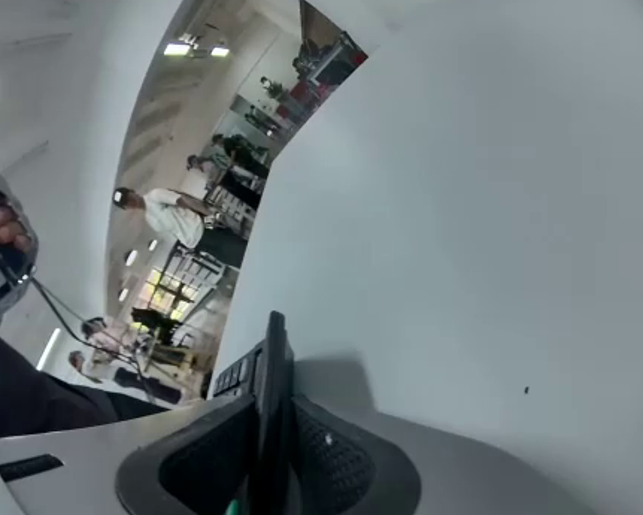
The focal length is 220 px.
**Distance of the surface at column 103, row 303 from the lens? Report lengths in feet.**
approx. 9.0 ft

**What distance is the surface at column 282, row 105 from the camera at? Report lengths in feet.**
approx. 14.1 ft

**Is the surface at column 382, row 172 nearer than 2 ft to the camera or not? Return a boolean.**
true

**Guess how far the surface at column 163, row 282 is from the lens. Report lengths in feet.**
approx. 9.7 ft

